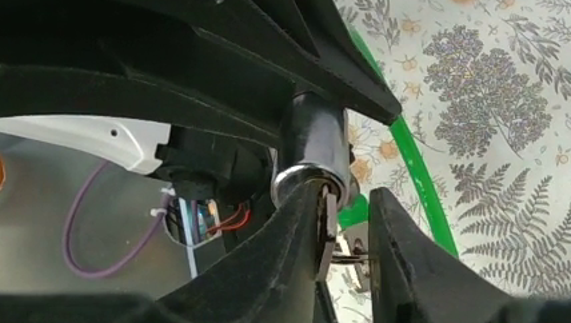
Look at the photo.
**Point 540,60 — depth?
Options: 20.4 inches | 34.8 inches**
20.4 inches

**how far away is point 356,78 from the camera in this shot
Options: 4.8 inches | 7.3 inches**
7.3 inches

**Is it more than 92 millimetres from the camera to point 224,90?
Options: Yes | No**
Yes

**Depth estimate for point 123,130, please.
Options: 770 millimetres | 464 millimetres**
464 millimetres

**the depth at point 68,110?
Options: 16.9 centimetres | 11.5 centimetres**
16.9 centimetres

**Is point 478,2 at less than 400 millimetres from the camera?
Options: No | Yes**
No

